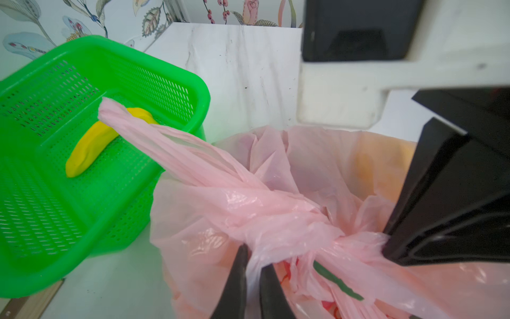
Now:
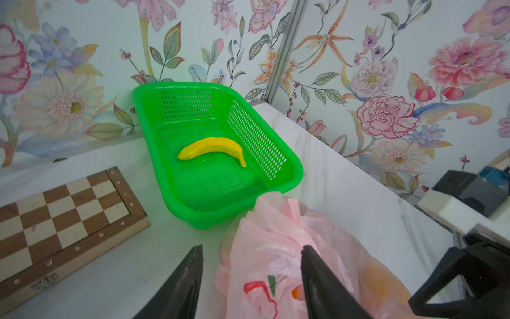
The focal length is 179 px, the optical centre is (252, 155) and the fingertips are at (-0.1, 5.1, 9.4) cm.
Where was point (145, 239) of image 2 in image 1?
[64, 299]
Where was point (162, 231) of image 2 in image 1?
[80, 279]
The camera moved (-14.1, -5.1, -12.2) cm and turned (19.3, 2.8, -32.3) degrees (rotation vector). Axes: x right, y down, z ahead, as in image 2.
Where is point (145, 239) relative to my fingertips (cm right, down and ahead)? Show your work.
In image 1: (64, 299)
Lens distortion: small
Corrected for the turn = (64, 299) rotated by (-19.3, -2.8, 32.3) degrees = (-101, 248)
Shift in x = -101 - 145 = -246 px
Pixels from centre = -101 - 252 = -353 px
Depth = (focal length * move right - pixels from centre * move ahead) / shift = (179 * (-14.1) - (-353) * (-12.2)) / (-246) = (-2523.9 - 4306.6) / (-246) = -6830.5 / (-246) = 27.8 cm
Right of the camera ~ -16.5 cm
Down from the camera ~ 12.2 cm
Offset = (right, down, depth) - fingertips = (-16.5, 12.2, 27.8) - (-0.1, 5.1, 9.4) = (-16.4, 7.1, 18.4) cm
Would closing now pinch that exact spot? no
